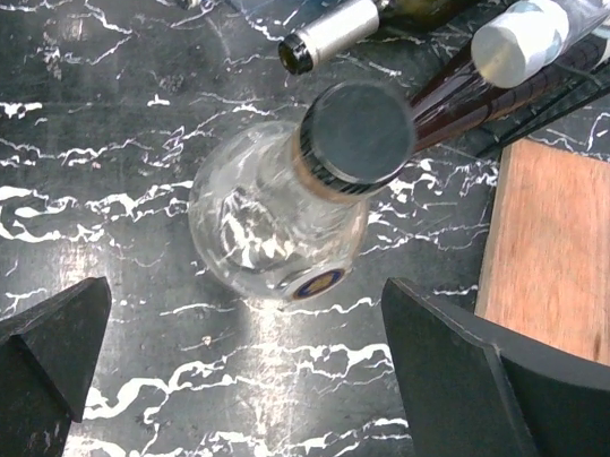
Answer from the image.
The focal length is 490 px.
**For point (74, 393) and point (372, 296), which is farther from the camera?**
point (372, 296)

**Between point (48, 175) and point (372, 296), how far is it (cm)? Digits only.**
26.0

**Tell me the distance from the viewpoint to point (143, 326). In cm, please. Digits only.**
34.5

